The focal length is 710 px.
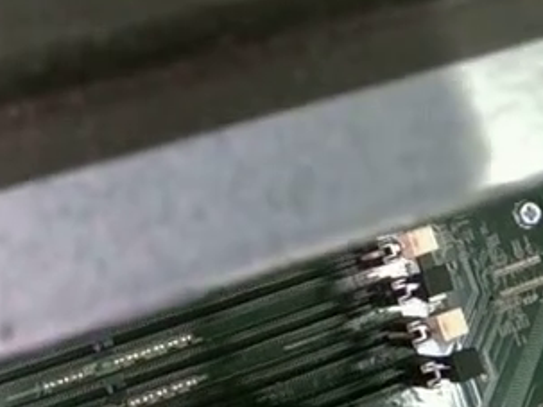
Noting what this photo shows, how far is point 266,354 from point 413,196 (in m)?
0.151

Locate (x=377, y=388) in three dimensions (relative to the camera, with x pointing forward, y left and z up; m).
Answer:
(0.184, -0.026, -0.046)

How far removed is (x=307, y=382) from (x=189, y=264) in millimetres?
156

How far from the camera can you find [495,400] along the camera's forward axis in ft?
0.628

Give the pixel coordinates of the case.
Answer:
(198, 153)

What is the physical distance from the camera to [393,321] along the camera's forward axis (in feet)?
0.602

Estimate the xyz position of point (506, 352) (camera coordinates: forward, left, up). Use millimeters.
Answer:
(194, -62, -39)

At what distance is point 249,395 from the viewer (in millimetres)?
177

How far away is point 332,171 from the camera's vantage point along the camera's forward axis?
1.26 inches

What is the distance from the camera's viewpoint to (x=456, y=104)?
0.111 feet

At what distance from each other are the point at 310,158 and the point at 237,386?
15.2cm

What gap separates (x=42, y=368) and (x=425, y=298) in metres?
0.094

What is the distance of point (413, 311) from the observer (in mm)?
179

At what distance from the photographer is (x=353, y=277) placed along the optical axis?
0.185m

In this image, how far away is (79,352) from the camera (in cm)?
17.1
